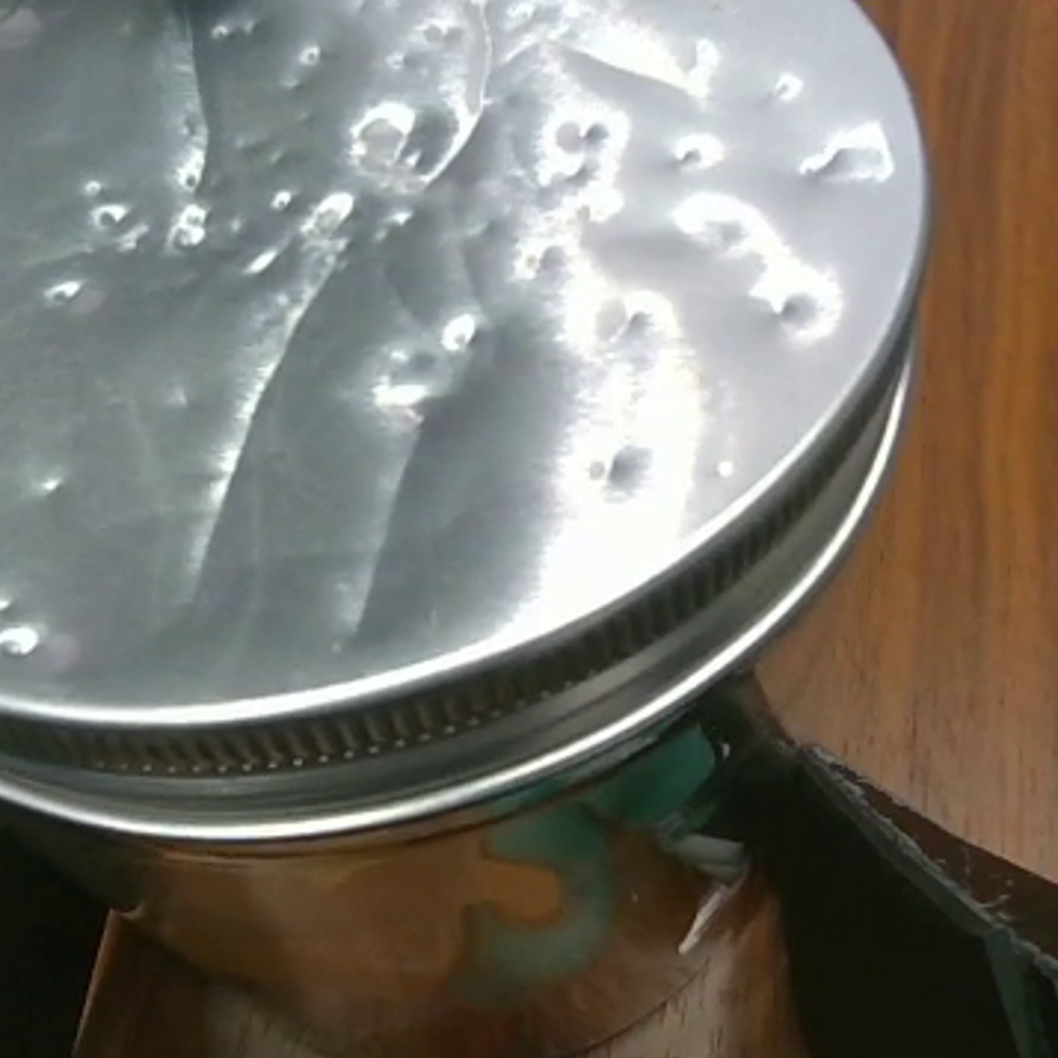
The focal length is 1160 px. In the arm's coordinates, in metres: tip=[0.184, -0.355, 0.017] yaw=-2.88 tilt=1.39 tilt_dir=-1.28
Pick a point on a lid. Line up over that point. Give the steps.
Lid: pixel (321, 309)
Going straight down, the gripper lands at: (450, 775)
Gap right in the picture ≈ 0.008 m (measured in the arm's xy plane; from this camera angle, the point appears left of the landing spot)
Gap up in the picture ≈ -0.006 m (measured in the arm's xy plane; from this camera angle, the point appears above the landing spot)
Picture right, in the arm's axes = (cos(yaw), sin(yaw)) = (cos(-2.88), sin(-2.88)) = (-0.966, -0.259)
Picture up, in the arm's axes = (-sin(yaw), cos(yaw)) = (0.259, -0.966)
Move = gap right × picture right + gap up × picture up = 0.008 × (-0.966, -0.259) + (-0.006) × (0.259, -0.966) = (-0.009, 0.004) m
New position = tip + move = (0.184, -0.355) + (-0.009, 0.004) = (0.175, -0.351) m
Length of the move = √((-0.009)² + 0.004²) = 0.010 m
Already lined up (within 0.02 m)? 0.010 < 0.02, so yes
